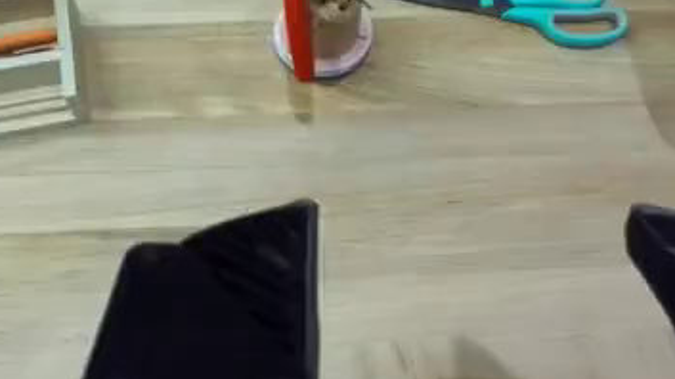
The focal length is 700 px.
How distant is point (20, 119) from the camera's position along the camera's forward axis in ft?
1.726

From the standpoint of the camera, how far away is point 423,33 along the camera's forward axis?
587 mm

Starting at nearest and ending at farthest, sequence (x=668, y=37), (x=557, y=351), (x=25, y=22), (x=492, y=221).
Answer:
(x=557, y=351), (x=492, y=221), (x=25, y=22), (x=668, y=37)

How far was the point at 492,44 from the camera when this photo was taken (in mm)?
587

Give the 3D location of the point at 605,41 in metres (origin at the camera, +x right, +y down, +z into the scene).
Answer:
(0.224, -0.124, 0.584)

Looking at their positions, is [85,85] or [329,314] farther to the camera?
[85,85]

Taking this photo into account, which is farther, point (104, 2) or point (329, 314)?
point (104, 2)

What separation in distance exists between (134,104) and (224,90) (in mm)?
71

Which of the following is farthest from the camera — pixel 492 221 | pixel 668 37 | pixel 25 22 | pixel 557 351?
pixel 668 37

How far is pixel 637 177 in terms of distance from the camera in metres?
0.544

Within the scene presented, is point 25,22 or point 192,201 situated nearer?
point 192,201

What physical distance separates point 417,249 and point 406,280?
2.5 cm

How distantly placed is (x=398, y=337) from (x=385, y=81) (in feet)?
0.678

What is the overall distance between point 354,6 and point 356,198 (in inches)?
5.59

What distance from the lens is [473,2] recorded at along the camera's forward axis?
59.5 centimetres

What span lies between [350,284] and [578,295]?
16.2cm

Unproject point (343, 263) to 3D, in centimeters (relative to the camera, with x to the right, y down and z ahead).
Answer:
(0.4, 5.3, 50.2)

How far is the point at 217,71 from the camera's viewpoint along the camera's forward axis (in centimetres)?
56.1

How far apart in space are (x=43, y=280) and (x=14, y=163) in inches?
3.82

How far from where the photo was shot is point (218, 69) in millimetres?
561

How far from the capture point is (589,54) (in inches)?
23.14

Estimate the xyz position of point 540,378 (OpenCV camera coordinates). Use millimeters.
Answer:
(136, 126, 478)

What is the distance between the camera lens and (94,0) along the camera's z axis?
0.583 m
